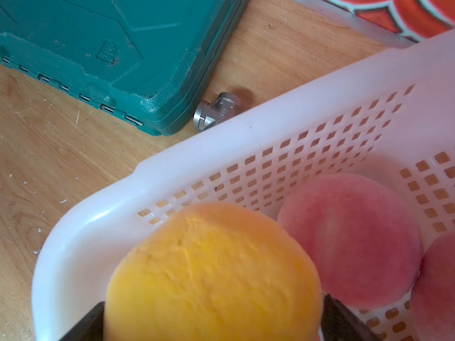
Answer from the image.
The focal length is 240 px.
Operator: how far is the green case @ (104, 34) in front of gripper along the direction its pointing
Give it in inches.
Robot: Estimated 6.6 in.
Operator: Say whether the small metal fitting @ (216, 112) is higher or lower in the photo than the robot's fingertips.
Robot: In the photo, the small metal fitting @ (216, 112) appears higher than the robot's fingertips.
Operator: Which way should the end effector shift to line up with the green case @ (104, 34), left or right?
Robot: Left, as far as I can tell.
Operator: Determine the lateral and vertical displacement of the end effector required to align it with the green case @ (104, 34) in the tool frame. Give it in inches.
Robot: The in-plane displacement from the gripper axis to the green case @ (104, 34) amounts to 3.8 in left and 3.8 in up.
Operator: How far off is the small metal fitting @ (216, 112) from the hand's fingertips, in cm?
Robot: Around 16.3 cm to the small metal fitting @ (216, 112).
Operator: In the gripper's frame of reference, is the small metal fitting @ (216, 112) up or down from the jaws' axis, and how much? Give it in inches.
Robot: The gripper's vertical error to the small metal fitting @ (216, 112), expressed in its own frame, is 1.5 in up.
